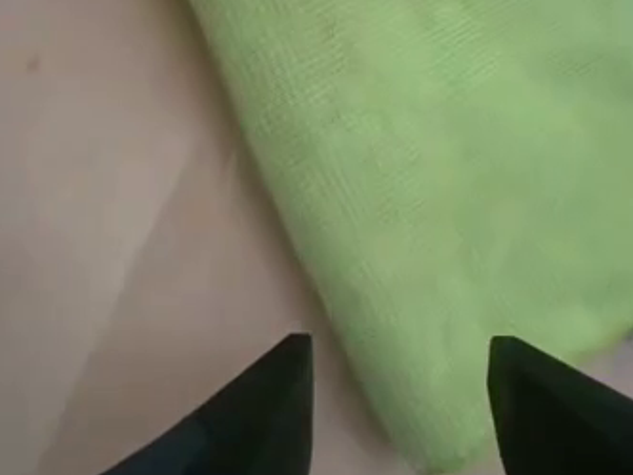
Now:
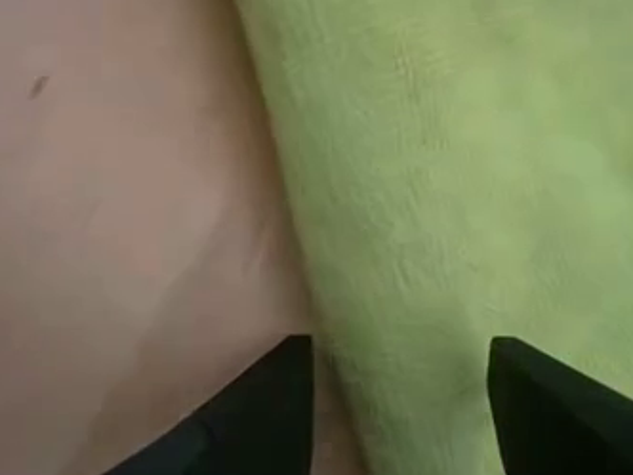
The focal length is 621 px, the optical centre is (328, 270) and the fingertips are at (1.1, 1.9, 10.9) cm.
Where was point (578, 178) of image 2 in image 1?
[508, 102]
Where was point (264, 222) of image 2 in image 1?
[226, 154]
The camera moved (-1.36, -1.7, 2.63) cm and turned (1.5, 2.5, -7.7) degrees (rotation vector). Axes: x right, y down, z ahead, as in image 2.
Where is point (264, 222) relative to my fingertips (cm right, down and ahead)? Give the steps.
In image 1: (226, 154)
Lens distortion: small
Corrected for the turn = (226, 154) rotated by (-1.5, -2.5, 7.7) degrees = (214, 155)
Shift in y = 155 - 222 = -67 px
Pixels from centre = 155 - 270 = -115 px
Depth = (focal length × move down - pixels from centre × move ahead) / shift = (621 × (-1.7) - (-115) × 2.63) / (-67) = (-1055.7 - (-302.45)) / (-67) = -753.25 / (-67) = 11.2 cm
Right of the camera = (x - centre x) × depth / focal length = (264 - 328) × 11.2 / 621 = -1.2 cm
Down from the camera = (y - centre y) × depth / focal length = (222 - 270) × 11.2 / 621 = -0.9 cm
Offset = (right, down, depth) - fingertips = (-1.2, -0.9, 11.2) - (1.1, 1.9, 10.9) = (-2.3, -2.8, 0.3) cm
Is that point where the fingertips would close? no
